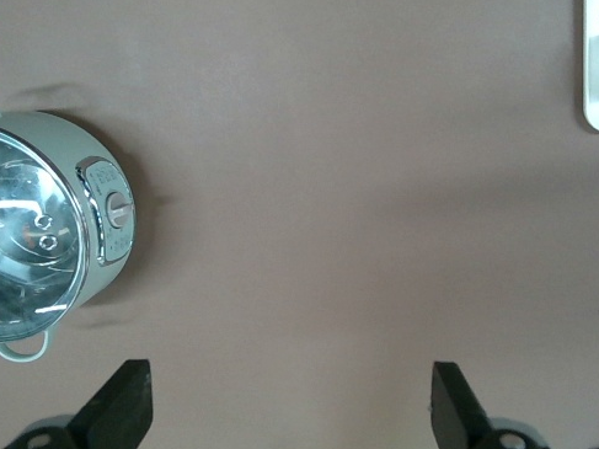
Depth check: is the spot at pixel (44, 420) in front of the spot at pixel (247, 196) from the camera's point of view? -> no
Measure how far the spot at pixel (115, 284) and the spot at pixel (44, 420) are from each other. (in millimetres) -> roughly 248 millimeters
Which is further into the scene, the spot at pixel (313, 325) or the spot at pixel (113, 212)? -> the spot at pixel (313, 325)
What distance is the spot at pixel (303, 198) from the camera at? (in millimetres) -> roughly 609 millimeters
